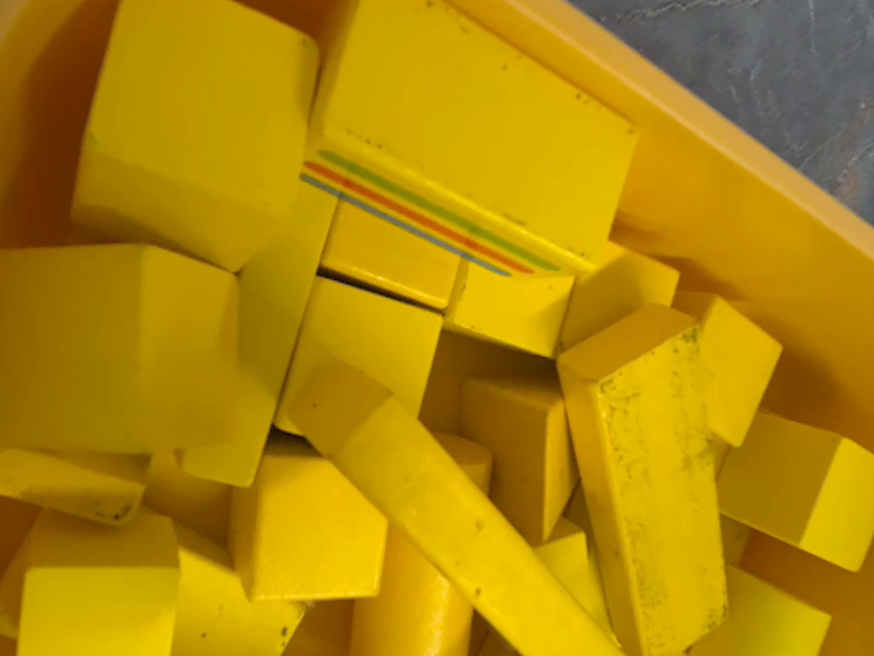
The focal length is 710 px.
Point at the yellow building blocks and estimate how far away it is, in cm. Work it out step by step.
Position in the image: (104, 344)
Opposite edges: (107, 246), (107, 451)
Apparent size = 451 - 246 = 205 px
Physical size: about 2.9 cm
Depth = focal length * physical size / apparent size = 710 * 2.9 / 205 = 10.0 cm
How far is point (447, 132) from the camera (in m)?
0.116
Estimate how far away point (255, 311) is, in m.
0.136
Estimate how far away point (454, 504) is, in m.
0.126
